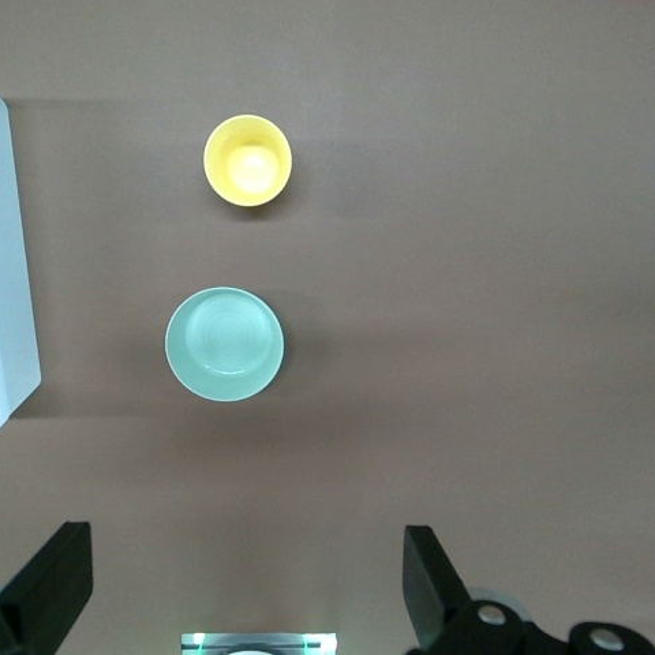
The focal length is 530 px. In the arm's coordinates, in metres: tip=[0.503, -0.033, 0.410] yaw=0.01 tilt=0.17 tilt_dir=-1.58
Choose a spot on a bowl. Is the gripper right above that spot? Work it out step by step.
Bowl: pixel (223, 337)
Spot straight below the gripper: (275, 292)
Error right in the image ≈ -0.059 m
Error up in the image ≈ -0.049 m
Image right, in the arm's axes = (cos(yaw), sin(yaw)) = (cos(0.01), sin(0.01)) = (1.000, 0.010)
Image up, in the arm's axes = (-sin(yaw), cos(yaw)) = (-0.010, 1.000)
Move = error right × image right + error up × image up = -0.059 × (1.000, 0.010) + (-0.049) × (-0.010, 1.000) = (-0.059, -0.050) m
New position = tip + move = (0.503, -0.033) + (-0.059, -0.050) = (0.444, -0.083) m
Distance to move = √((-0.059)² + (-0.050)²) = 0.077 m
Lined up (within 0.02 m)? 0.077 ≥ 0.02, so no
